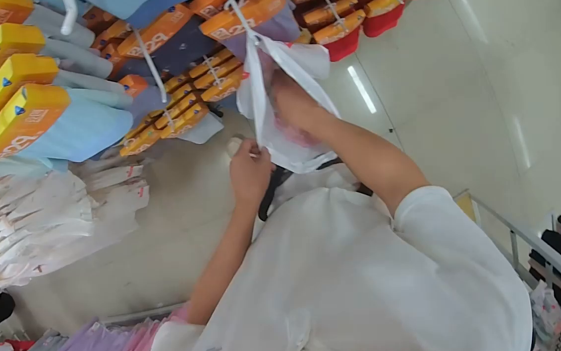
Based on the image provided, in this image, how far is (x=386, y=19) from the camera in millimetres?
769

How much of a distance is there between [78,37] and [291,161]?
1.437 feet

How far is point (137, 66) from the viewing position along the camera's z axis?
0.529 meters

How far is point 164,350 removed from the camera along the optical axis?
1.100 feet

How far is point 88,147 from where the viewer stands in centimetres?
33.5

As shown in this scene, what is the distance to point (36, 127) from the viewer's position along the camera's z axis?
0.229 meters

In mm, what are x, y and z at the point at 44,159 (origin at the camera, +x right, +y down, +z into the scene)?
(-314, -13, 318)

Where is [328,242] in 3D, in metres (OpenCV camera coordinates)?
(0.060, 0.083, 0.367)

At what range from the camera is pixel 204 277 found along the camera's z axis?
1.543ft

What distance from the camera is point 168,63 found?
21.96 inches

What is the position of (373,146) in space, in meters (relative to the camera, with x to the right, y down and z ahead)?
(0.140, -0.041, 0.442)

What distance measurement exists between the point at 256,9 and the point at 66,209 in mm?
667

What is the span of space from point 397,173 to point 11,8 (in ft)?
1.720

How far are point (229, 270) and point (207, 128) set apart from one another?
0.486 meters

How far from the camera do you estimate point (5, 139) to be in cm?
20.5

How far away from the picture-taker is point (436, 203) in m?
0.326
